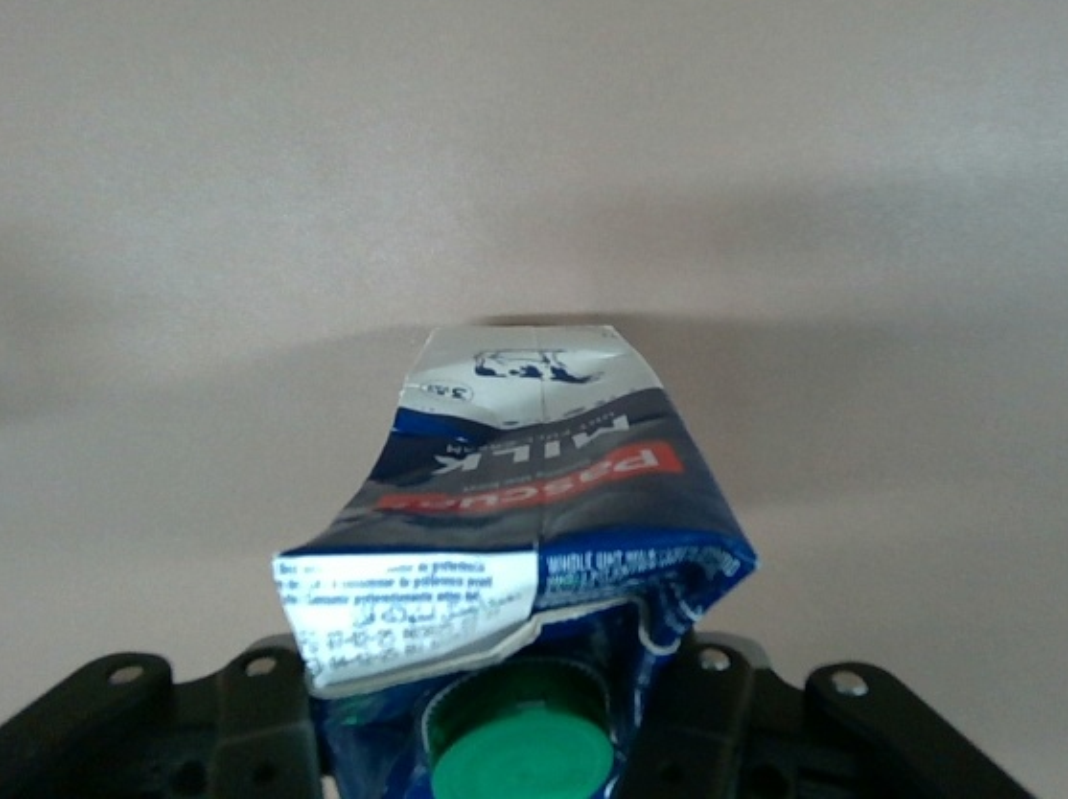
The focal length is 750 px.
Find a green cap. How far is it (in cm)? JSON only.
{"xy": [514, 730], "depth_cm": 10.7}
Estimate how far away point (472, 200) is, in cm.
31.9
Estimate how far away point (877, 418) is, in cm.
33.9
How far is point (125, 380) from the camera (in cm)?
32.7
